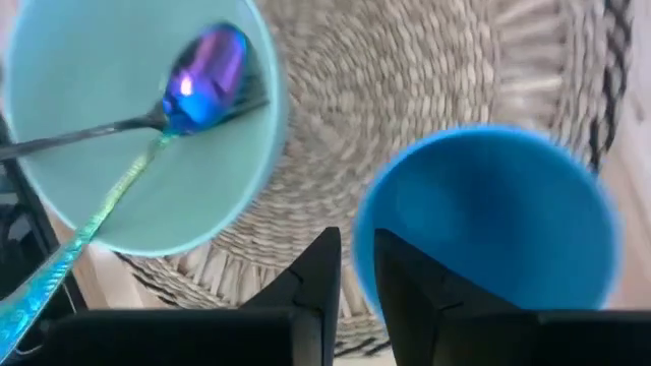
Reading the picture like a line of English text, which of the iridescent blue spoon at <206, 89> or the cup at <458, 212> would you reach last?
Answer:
the cup
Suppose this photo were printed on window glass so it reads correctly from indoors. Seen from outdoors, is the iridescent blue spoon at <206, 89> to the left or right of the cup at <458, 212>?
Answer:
right
